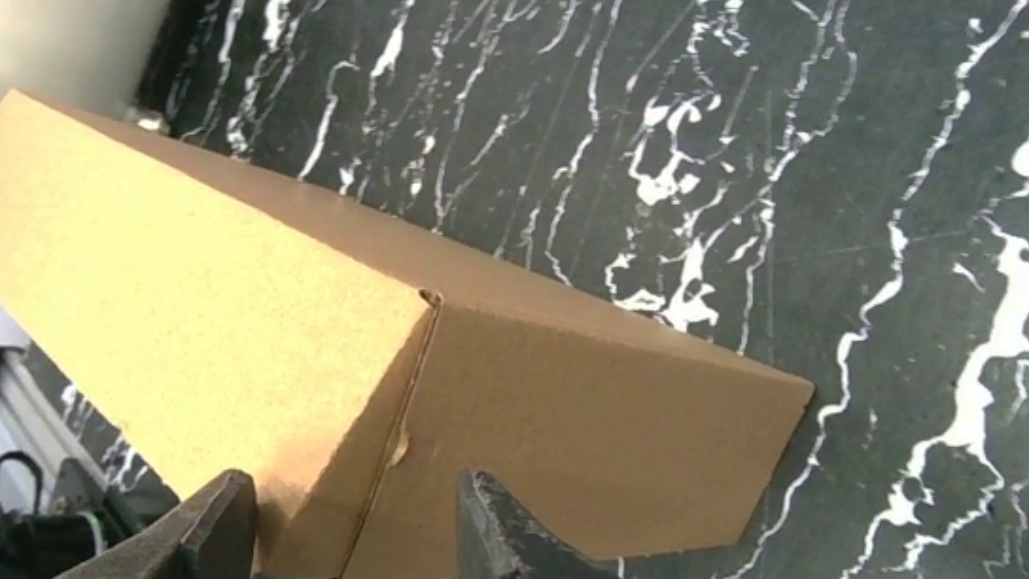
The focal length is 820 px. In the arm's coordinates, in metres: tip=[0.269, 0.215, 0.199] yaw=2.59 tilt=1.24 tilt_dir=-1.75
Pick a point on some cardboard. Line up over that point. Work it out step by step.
Cardboard: at (301, 343)
Where the gripper would land: (376, 487)
Offset right in the image: about -0.015 m
Offset up in the image: about 0.030 m
Image right, in the arm's axes = (cos(yaw), sin(yaw)) = (cos(2.59), sin(2.59)) = (-0.852, 0.524)
Image up, in the arm's axes = (-sin(yaw), cos(yaw)) = (-0.524, -0.852)
Move = offset right * image right + offset up * image up = -0.015 * (-0.852, 0.524) + 0.030 * (-0.524, -0.852) = (-0.003, -0.033) m
New position = tip + move = (0.269, 0.215) + (-0.003, -0.033) = (0.266, 0.182) m
Distance to move = sqrt((-0.003)^2 + (-0.033)^2) = 0.033 m
Lined up before moving (within 0.02 m)? 0.033 >= 0.02, so no
